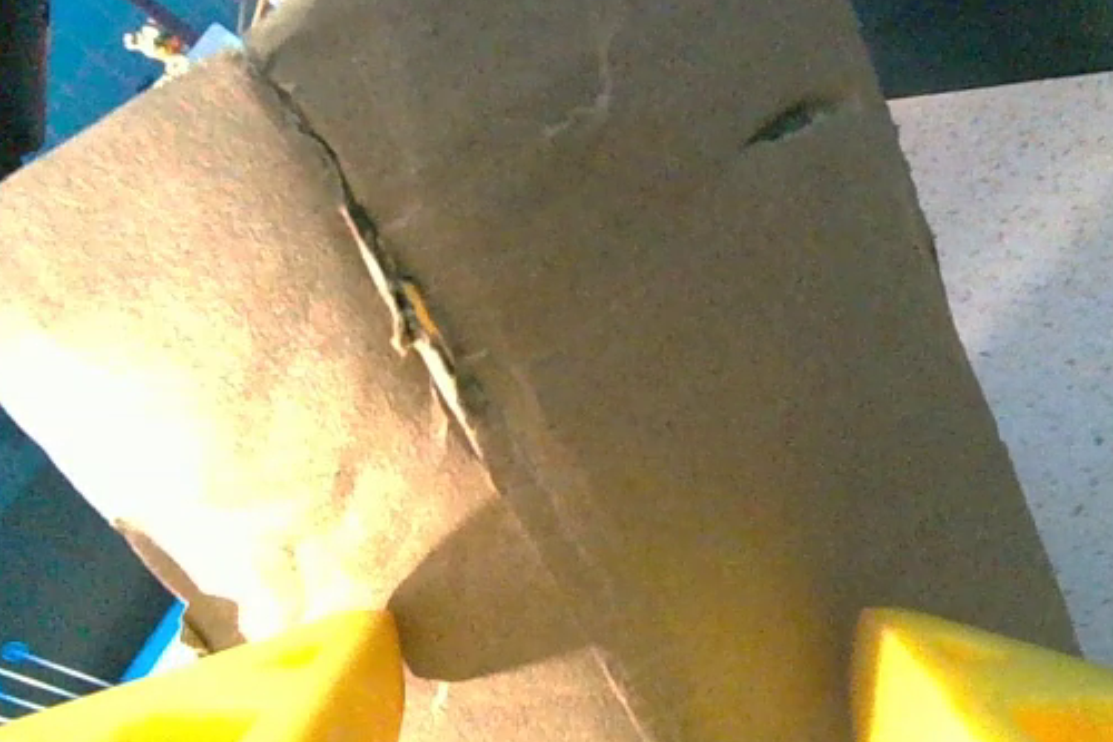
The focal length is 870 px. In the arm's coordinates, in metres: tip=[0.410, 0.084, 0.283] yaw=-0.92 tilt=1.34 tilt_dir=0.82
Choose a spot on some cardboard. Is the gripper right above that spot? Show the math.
Cardboard: pixel (704, 437)
Going straight down, the gripper lands at: (624, 653)
Error right in the picture ~ 0.021 m
Error up in the picture ~ 0.011 m
Picture right, in the arm's axes = (cos(yaw), sin(yaw)) = (cos(-0.92), sin(-0.92)) = (0.606, -0.796)
Picture up, in the arm's axes = (-sin(yaw), cos(yaw)) = (0.796, 0.606)
Move = error right * picture right + error up * picture up = 0.021 * (0.606, -0.796) + 0.011 * (0.796, 0.606) = (0.021, -0.010) m
Goal = tip + move = (0.410, 0.084) + (0.021, -0.010) = (0.431, 0.074) m
Distance to move = sqrt(0.021**2 + (-0.010)**2) = 0.023 m
Lined up (within 0.02 m)? 0.023 >= 0.02, so no
